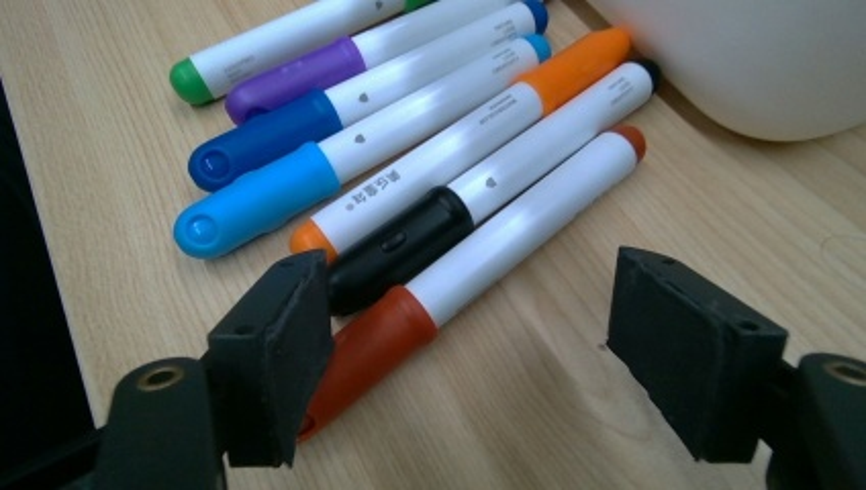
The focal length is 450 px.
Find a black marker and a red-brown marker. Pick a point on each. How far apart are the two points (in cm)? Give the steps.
Black marker: at (409, 246), depth ≈ 11.9 cm
Red-brown marker: at (480, 284), depth ≈ 11.8 cm
Gap across the image ≈ 2.2 cm
Depth gap = 11.9 − 11.8 = 0.1 cm
Straight-line distance = √(gap across the image² + depth gap²) = √(2.2² + 0.1²) = 2.2 cm
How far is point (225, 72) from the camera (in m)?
0.150
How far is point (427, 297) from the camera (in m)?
0.112
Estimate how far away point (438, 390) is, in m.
0.116
